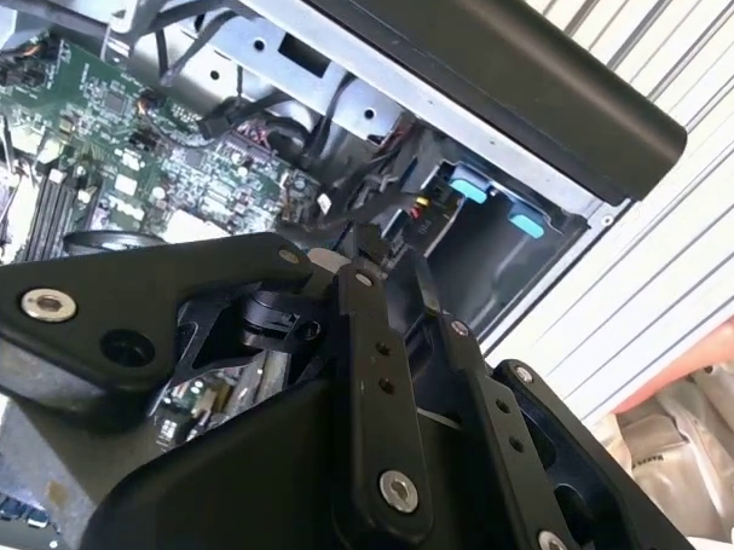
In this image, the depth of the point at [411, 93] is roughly 0.170 m.
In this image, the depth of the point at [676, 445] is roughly 0.625 m.
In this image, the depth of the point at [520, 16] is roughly 0.161 m.
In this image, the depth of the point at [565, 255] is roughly 0.208 m.
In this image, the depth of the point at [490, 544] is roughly 0.068 m.
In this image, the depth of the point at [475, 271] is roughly 0.276 m.
